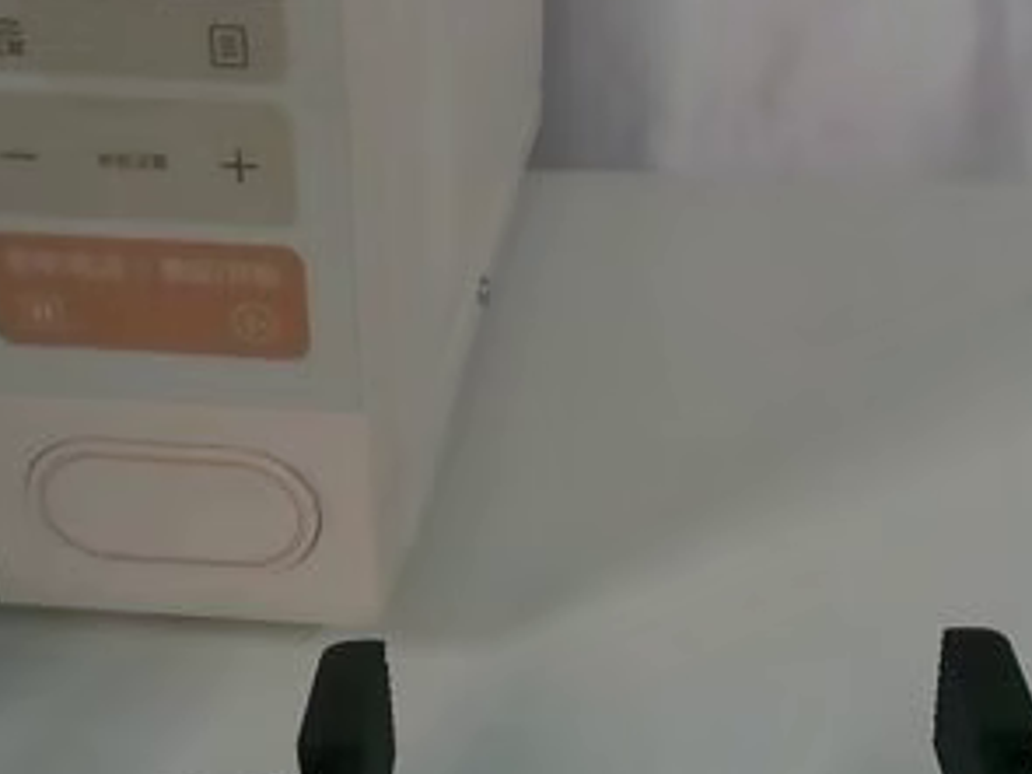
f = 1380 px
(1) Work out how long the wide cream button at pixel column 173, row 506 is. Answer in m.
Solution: 0.057
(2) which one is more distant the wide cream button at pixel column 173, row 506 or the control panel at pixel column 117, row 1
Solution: wide cream button
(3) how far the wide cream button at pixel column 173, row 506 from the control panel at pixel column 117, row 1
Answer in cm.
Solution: 10.1
